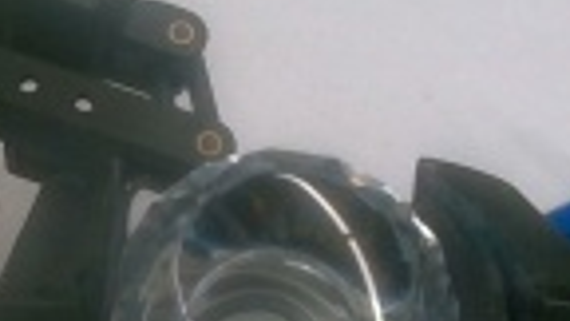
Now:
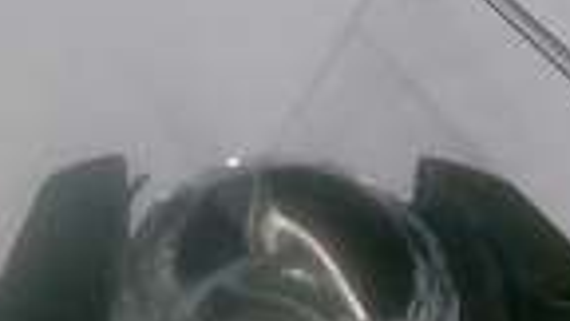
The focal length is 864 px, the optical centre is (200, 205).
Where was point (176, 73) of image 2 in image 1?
[519, 106]
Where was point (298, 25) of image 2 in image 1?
out of view
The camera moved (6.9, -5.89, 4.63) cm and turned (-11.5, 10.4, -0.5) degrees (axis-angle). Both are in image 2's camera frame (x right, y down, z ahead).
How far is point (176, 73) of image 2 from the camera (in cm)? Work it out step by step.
In image 1: (519, 106)
Lens distortion: small
With the camera's turn undone = (519, 106) rotated by (11.5, -10.4, 0.5) degrees = (361, -65)
Shift in x = 361 - 176 = 185 px
Pixels from centre = 361 - 200 = 161 px
Depth = (focal length · move right - pixels from centre · move ahead) / shift = (864 · 6.9 - 161 · 4.63) / 185 = (5961.6 - 745.43) / 185 = 5216.17 / 185 = 28.2 cm
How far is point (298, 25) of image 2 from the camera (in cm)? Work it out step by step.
In image 1: out of view, so can't triangulate
Estimated depth ≈ 29.5 cm
